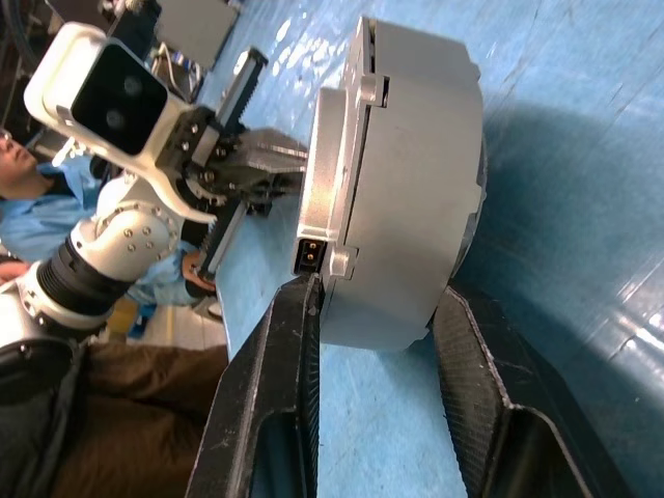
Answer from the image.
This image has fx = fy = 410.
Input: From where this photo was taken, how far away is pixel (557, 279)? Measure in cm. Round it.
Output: about 10 cm
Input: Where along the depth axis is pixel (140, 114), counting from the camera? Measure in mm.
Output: about 195 mm
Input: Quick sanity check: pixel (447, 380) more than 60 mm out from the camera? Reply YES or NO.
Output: YES
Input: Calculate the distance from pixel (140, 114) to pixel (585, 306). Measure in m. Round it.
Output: about 0.20 m
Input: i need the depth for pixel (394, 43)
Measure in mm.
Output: about 95 mm
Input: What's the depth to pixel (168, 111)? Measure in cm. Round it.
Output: about 21 cm
